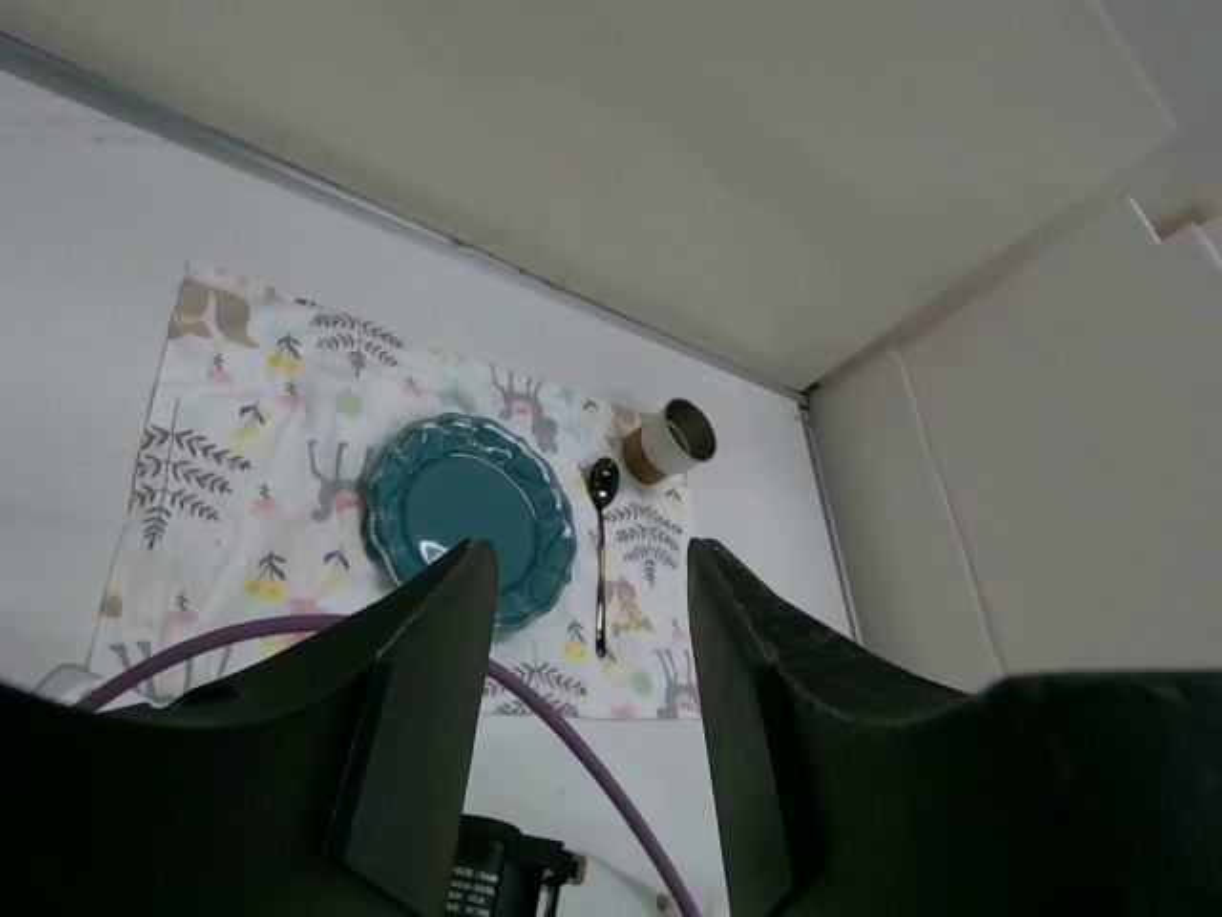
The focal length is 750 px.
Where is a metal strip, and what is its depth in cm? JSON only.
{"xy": [41, 67], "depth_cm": 59.5}
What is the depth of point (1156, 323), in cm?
82.5
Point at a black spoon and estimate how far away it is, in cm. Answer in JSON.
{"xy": [604, 472], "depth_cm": 79.1}
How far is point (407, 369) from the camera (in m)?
0.701
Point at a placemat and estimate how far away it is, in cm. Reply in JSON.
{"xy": [281, 392], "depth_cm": 61.1}
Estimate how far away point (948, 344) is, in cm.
102.8
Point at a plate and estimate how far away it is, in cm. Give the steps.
Pixel: (455, 478)
Edge pixels: (376, 468), (570, 567)
Size in pixels = √((570 - 376)² + (567 - 468)²) = 218 px
Actual size ≈ 19.8 cm
Distance from the camera = focal length × actual size / size in pixels = 750 × 19.8 / 218 = 68.1 cm
